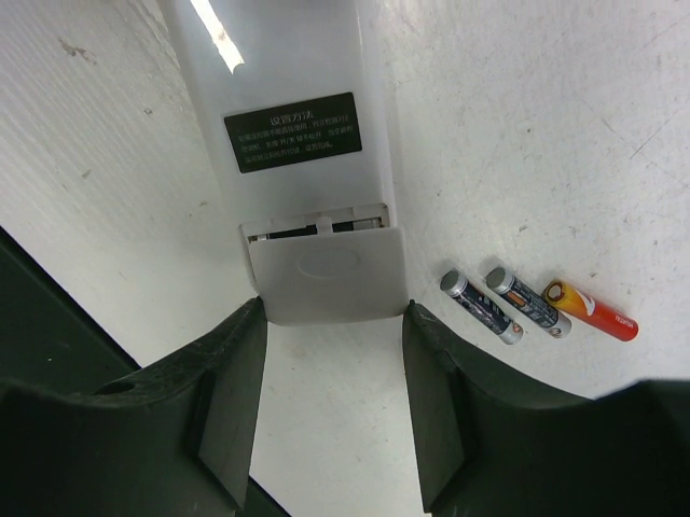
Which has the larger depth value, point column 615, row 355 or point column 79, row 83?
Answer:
Point column 615, row 355.
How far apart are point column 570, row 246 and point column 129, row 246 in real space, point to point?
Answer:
0.17 metres.
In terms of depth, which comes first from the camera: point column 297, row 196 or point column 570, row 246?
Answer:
Point column 297, row 196.
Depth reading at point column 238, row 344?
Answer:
0.10 metres.
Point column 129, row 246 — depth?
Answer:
0.16 metres.
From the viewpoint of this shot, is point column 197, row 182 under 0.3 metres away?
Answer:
Yes.
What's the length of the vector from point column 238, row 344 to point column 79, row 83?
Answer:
0.10 metres.
